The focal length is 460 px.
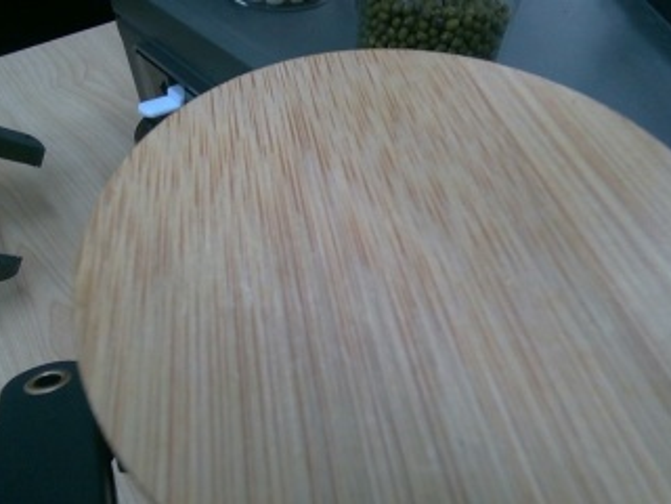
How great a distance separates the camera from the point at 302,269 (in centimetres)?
6.4

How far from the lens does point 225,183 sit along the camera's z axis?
7.4 cm

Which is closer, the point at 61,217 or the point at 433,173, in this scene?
the point at 433,173

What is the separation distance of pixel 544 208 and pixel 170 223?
0.057 m

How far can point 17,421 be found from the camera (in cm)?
6.8

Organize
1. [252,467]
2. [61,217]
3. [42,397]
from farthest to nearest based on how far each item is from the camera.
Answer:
[61,217]
[42,397]
[252,467]

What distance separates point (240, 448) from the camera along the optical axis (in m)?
0.051

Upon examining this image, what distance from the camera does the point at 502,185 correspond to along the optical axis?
7.4 centimetres

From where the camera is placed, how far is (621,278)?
0.063 metres

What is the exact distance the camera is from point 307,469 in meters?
0.050

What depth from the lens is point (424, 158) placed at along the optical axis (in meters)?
0.077

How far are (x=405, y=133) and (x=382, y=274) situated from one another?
0.101ft

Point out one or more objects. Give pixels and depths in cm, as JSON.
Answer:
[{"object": "lid", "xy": [433, 284], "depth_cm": 6.3}]

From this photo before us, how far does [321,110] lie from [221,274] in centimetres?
3.9

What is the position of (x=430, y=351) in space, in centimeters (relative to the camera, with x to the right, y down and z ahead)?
(1.2, 1.2, 5.7)

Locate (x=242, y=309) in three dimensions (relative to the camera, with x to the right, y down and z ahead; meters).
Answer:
(-0.012, 0.008, 0.061)

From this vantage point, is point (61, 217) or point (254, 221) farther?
point (61, 217)

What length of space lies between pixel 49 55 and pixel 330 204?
0.620 m
